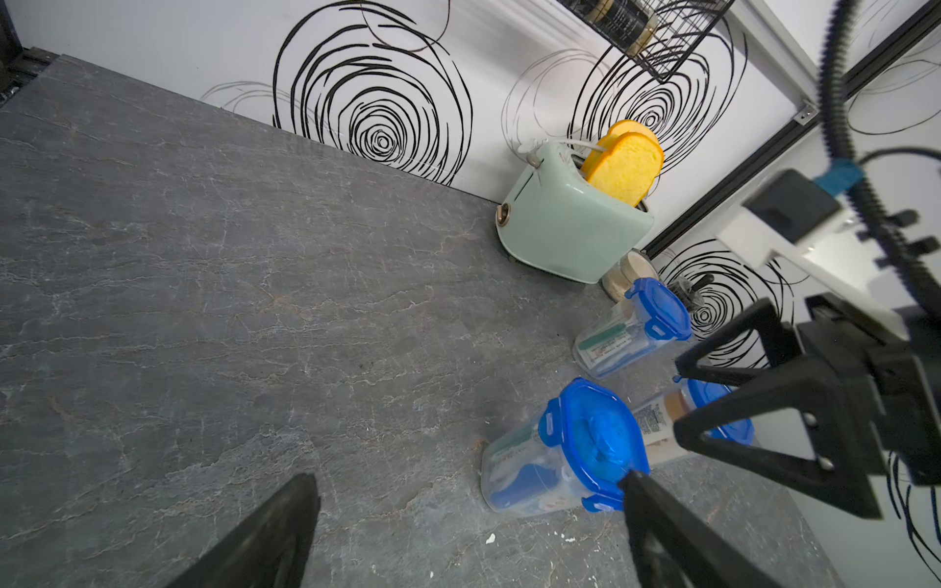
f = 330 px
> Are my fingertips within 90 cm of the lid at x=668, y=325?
yep
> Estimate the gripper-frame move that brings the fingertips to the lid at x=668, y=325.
right by 24.7 cm, then down by 12.3 cm, then forward by 28.4 cm
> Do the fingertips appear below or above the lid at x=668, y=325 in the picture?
below
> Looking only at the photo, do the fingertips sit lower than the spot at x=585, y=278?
yep
